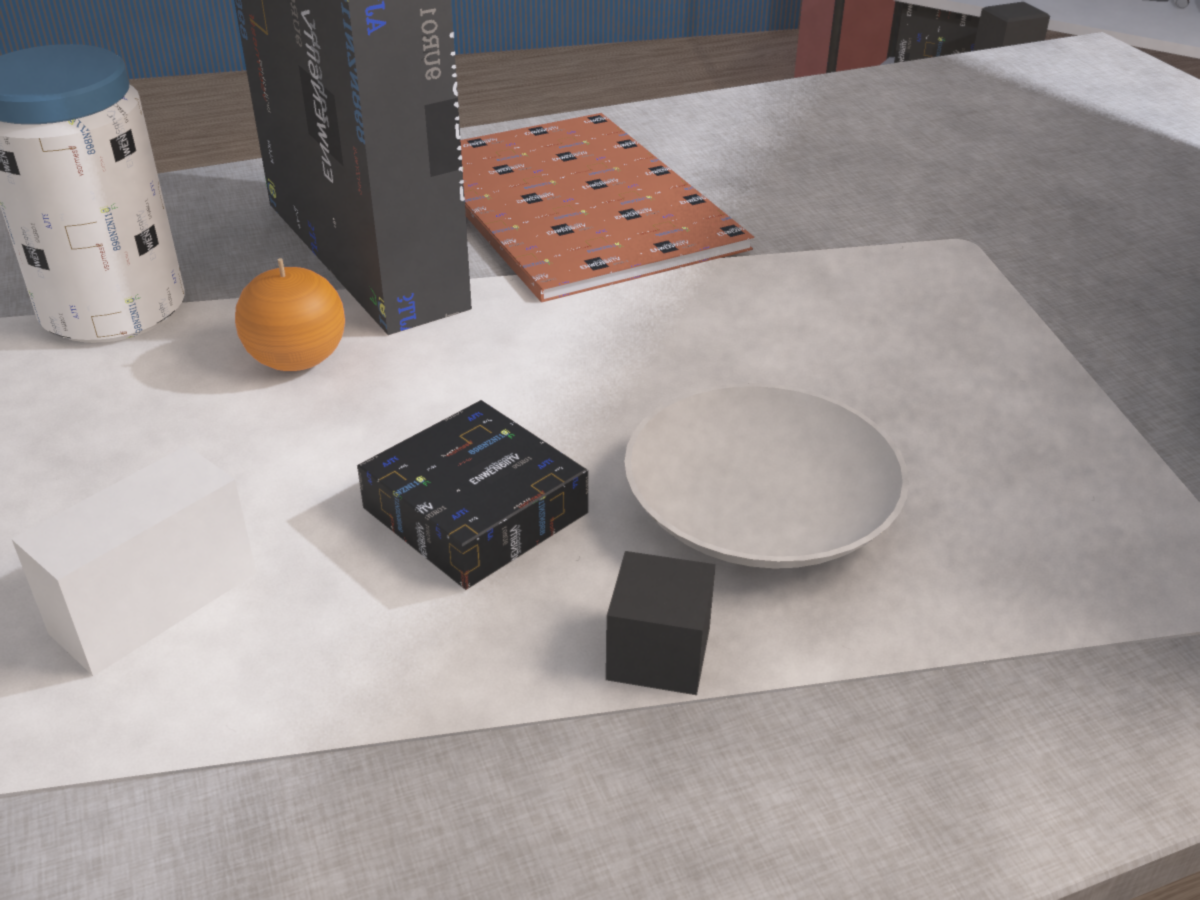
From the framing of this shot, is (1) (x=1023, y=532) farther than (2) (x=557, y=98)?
No

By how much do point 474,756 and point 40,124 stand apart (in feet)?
1.32

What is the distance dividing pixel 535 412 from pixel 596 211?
0.718 feet

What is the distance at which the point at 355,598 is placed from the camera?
0.55 metres

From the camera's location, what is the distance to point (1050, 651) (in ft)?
1.74

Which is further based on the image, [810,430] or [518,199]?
[518,199]

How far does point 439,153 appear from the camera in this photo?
2.217 ft

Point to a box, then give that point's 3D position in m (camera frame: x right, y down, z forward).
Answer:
[473,492], at (-0.059, 0.020, 0.567)

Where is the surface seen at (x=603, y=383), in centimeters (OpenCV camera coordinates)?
(0.2, -3.7, 68.7)

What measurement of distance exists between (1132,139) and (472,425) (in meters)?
0.64

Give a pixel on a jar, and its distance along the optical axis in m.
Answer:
(84, 195), 0.655 m

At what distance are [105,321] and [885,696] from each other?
47.9 cm

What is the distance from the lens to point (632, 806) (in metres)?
0.47

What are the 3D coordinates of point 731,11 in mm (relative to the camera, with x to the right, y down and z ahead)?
(342, -1141, 3185)

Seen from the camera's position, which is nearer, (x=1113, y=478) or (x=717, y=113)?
(x=1113, y=478)

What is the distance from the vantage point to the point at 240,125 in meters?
2.74

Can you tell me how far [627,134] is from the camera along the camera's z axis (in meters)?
0.93

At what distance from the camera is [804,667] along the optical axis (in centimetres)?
52.2

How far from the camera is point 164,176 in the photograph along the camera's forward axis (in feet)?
2.93
